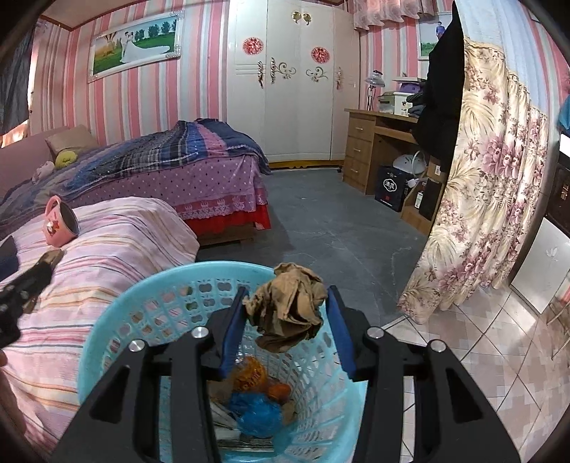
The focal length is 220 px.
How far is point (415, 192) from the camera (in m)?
1.385
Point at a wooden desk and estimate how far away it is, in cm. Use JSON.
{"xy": [367, 142], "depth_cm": 165.0}
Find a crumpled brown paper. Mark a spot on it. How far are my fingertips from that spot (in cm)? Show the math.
Where the fingertips would meet: pixel (287, 294), depth ≈ 12.9 cm
Crumpled brown paper: pixel (289, 306), depth ≈ 10.7 cm
Forward = object depth − fingertip depth = 10.7 − 12.9 = -2.2 cm
Right of the fingertips ≈ 0.1 cm
Down from the fingertips ≈ 0.0 cm
Straight-line distance = √(forward² + right² + down²) = √((-2.2)² + 0.1² + 0.0²) = 2.2 cm
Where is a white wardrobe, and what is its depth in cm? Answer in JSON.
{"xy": [299, 82], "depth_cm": 196.1}
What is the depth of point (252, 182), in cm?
90.0
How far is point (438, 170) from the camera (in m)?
1.083
